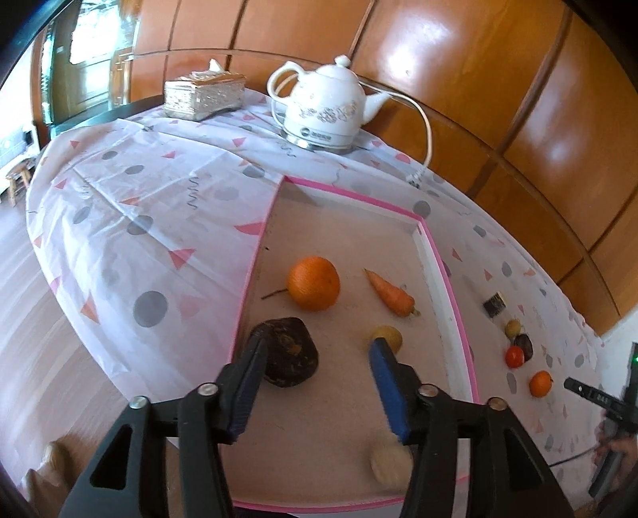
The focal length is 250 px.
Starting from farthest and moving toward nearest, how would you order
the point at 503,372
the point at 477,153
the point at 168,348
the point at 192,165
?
the point at 477,153 → the point at 192,165 → the point at 503,372 → the point at 168,348

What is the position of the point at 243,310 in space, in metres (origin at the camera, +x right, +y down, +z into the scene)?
(-0.046, 0.021, 0.148)

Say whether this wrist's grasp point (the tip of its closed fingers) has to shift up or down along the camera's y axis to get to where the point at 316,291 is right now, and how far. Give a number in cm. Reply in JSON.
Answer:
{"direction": "up", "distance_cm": 2.5}

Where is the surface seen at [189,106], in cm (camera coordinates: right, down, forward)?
(-25.8, -34.6, 35.7)

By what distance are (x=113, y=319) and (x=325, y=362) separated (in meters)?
0.17

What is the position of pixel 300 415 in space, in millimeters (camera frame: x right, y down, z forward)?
(-10, 88, 140)

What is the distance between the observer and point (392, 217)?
11.39 inches

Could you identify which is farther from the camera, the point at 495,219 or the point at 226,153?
the point at 495,219

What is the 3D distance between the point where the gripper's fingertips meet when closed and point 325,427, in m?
0.06

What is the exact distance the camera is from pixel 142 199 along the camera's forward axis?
21.6cm

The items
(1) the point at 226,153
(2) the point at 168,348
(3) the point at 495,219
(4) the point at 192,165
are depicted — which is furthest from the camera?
(3) the point at 495,219

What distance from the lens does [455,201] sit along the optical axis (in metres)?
0.44

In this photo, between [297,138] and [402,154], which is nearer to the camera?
[297,138]

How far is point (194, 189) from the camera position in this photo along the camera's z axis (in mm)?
250

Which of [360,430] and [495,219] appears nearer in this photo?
[360,430]

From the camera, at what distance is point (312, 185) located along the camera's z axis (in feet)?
0.87

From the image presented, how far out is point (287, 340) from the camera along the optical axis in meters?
0.14

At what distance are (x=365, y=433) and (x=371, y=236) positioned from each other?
20.4 cm

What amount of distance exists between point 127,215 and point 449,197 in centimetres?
55.5

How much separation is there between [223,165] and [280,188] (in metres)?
0.11

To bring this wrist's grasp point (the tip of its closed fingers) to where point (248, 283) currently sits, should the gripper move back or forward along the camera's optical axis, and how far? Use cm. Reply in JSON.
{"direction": "forward", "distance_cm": 2.6}

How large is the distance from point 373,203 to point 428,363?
0.622ft

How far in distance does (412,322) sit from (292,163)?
0.27 metres

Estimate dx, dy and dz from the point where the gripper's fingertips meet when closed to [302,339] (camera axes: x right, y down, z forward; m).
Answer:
(-0.009, 0.004, 0.020)

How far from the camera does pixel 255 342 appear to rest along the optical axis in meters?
0.10

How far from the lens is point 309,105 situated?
1.122 ft

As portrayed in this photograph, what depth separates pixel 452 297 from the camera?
212mm
